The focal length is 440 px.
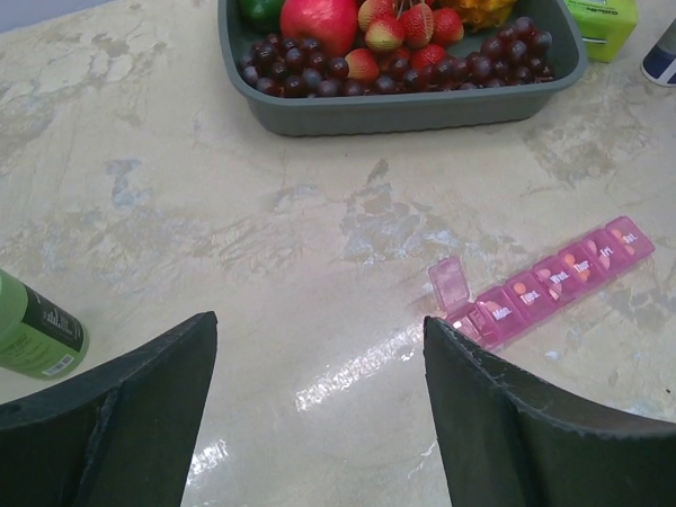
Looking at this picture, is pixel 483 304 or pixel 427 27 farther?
pixel 427 27

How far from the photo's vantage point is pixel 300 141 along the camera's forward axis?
0.435 m

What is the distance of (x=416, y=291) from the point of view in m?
0.367

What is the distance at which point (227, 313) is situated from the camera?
352mm

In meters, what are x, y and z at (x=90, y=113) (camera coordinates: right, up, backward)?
(-0.250, 0.142, -0.442)

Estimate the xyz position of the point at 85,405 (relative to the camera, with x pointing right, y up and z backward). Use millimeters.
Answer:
(-43, -25, -74)

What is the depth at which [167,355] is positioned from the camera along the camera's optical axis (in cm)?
10.5

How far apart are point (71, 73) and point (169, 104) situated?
118mm

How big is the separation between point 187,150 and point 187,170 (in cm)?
2.5

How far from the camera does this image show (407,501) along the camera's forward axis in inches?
11.66

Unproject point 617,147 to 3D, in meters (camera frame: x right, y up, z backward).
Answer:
(0.291, 0.111, -0.449)

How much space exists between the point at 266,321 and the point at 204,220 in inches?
4.38

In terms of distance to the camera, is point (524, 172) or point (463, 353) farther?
point (524, 172)

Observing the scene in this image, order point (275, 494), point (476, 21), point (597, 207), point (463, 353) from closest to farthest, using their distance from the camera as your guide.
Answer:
point (463, 353) → point (275, 494) → point (597, 207) → point (476, 21)

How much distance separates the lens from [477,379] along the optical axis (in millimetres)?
90

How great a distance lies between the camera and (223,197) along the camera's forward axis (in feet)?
1.318

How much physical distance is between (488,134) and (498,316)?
0.207m

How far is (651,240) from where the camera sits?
39.9cm

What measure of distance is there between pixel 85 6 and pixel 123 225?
31.8 cm

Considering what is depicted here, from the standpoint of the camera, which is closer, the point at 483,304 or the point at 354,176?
the point at 483,304

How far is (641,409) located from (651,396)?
0.049 ft

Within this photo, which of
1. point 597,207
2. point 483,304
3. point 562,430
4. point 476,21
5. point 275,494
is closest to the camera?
point 562,430

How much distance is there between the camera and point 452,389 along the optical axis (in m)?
0.109
